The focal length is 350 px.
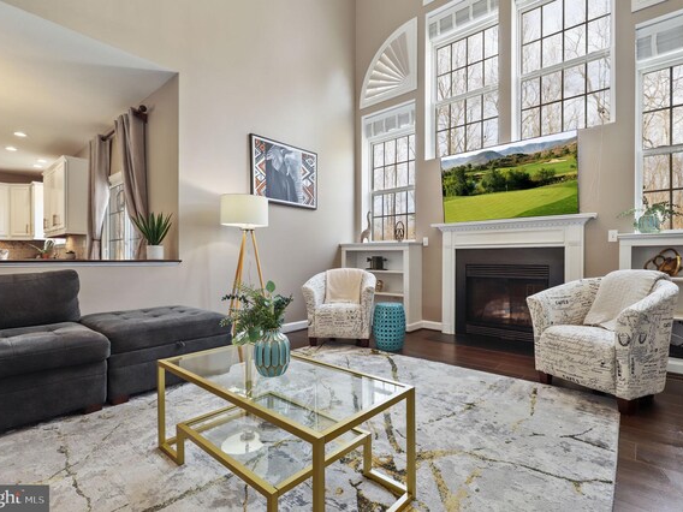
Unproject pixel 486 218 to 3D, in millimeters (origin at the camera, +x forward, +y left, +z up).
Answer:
(4038, -1698, 441)

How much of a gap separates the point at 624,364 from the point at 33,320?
12.9ft

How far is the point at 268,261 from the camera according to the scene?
14.1ft

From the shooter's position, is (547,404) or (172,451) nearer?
(172,451)

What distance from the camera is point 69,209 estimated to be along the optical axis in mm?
5232

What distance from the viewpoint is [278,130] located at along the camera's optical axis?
4.40 metres

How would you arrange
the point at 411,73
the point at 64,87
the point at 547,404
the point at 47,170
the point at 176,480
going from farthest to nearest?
the point at 47,170 → the point at 411,73 → the point at 64,87 → the point at 547,404 → the point at 176,480

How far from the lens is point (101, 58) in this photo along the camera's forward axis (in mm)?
3279

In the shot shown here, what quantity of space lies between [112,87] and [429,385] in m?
4.35

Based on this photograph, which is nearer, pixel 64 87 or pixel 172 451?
pixel 172 451

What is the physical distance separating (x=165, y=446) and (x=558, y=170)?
159 inches

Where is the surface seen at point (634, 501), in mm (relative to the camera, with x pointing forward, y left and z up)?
(1355, -1163, -975)

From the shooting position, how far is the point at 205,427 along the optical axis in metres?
1.73

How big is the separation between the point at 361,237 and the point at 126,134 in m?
3.24

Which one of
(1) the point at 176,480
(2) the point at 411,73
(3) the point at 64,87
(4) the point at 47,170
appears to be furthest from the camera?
(4) the point at 47,170

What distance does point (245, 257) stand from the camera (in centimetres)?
409

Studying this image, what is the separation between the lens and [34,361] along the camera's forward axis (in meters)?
2.01

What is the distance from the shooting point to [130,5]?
10.6 ft

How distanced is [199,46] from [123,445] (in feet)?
12.1

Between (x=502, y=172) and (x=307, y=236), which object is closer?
(x=502, y=172)

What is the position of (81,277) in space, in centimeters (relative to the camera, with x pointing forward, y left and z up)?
(299, 217, -18)

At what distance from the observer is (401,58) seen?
16.2 feet

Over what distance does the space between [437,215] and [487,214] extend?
27.0 inches
